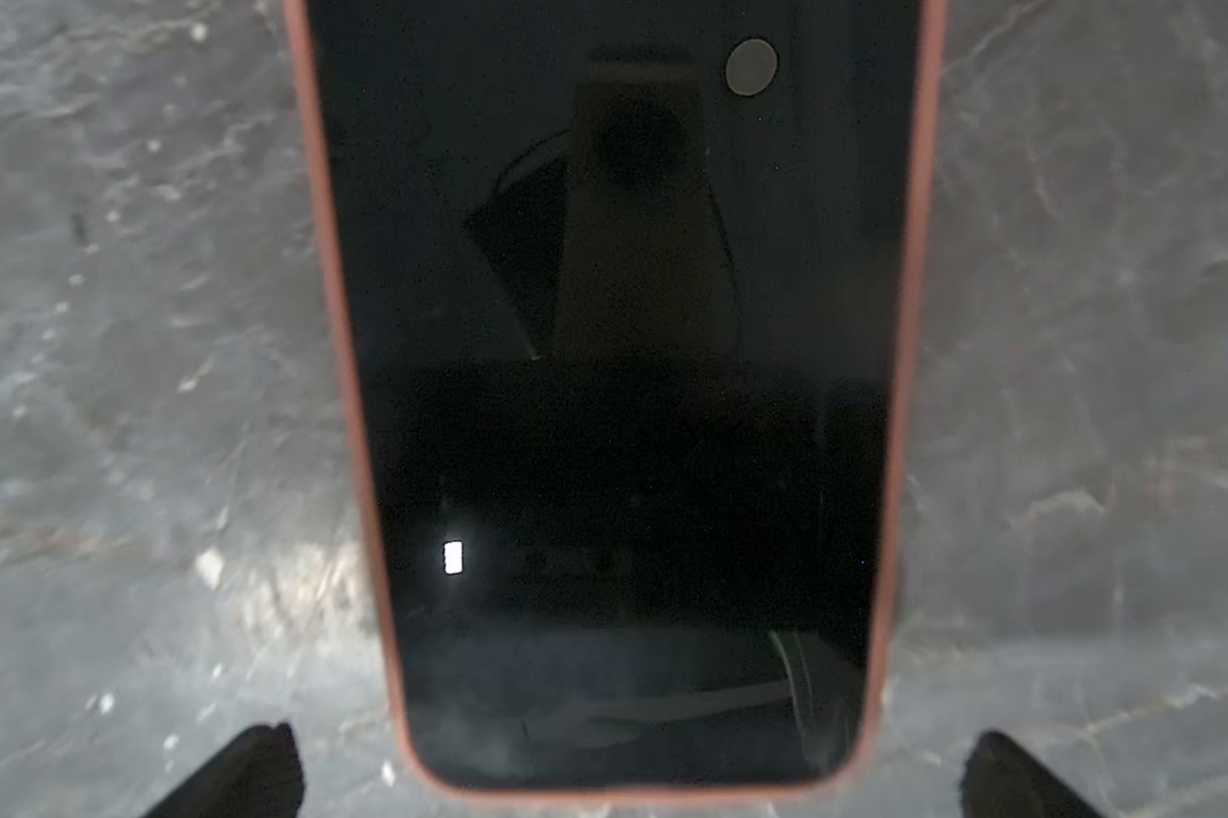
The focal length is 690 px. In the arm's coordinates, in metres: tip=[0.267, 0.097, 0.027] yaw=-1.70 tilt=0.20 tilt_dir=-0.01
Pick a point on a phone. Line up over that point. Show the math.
Phone: at (612, 234)
Going straight down, the gripper lands at: (623, 666)
Offset right in the image ≈ -0.001 m
Offset up in the image ≈ 0.065 m
Image right, in the arm's axes = (cos(yaw), sin(yaw)) = (cos(-1.70), sin(-1.70)) = (-0.129, -0.992)
Image up, in the arm's axes = (-sin(yaw), cos(yaw)) = (0.992, -0.129)
Move = offset right * image right + offset up * image up = -0.001 * (-0.129, -0.992) + 0.065 * (0.992, -0.129) = (0.065, -0.007) m
Goal = tip + move = (0.267, 0.097) + (0.065, -0.007) = (0.332, 0.090) m
Length of the move = sqrt(0.065^2 + (-0.007)^2) = 0.065 m
Lined up before the move (within 0.02 m)? 0.065 >= 0.02, so no
